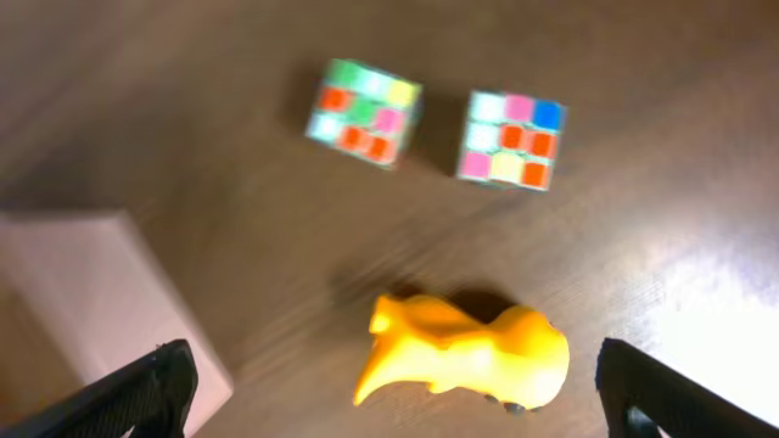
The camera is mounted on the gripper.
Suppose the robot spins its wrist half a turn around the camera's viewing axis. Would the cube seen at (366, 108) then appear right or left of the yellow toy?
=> Right.
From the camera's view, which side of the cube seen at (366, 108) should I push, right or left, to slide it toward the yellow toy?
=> Left.
